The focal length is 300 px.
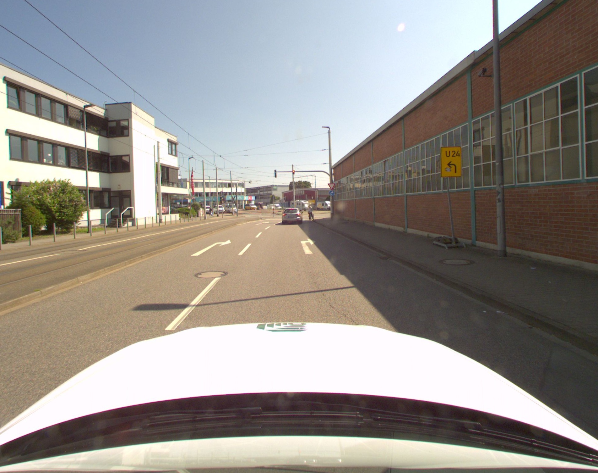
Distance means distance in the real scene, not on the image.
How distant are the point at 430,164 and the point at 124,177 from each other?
2758cm

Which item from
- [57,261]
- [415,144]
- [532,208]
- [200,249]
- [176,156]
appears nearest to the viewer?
[532,208]

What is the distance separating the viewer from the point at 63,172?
23.0 m

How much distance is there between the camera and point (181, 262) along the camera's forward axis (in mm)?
8792

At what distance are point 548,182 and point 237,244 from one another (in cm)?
1006

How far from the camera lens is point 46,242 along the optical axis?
49.4 ft

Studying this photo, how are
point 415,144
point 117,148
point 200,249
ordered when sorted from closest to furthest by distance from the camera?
point 200,249, point 415,144, point 117,148

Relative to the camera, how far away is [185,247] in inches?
471

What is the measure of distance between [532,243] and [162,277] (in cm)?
845

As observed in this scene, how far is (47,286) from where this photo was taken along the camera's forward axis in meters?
5.74

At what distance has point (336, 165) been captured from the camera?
103 ft

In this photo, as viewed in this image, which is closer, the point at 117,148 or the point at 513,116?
the point at 513,116

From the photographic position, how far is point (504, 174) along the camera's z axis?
314 inches

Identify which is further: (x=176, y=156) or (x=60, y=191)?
(x=176, y=156)

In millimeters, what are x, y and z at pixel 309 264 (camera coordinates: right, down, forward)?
(252, 717, 8336)

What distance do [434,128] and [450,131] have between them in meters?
1.06

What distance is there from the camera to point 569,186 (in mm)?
6295

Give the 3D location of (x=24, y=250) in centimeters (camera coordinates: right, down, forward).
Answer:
(-1153, 57, 1206)

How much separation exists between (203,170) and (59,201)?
24.9m

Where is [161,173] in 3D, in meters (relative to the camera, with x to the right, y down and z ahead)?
(-19.16, -8.67, 40.44)

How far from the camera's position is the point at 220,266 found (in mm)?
8086

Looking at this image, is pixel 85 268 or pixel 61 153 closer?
pixel 85 268

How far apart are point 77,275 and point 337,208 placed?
27653 mm
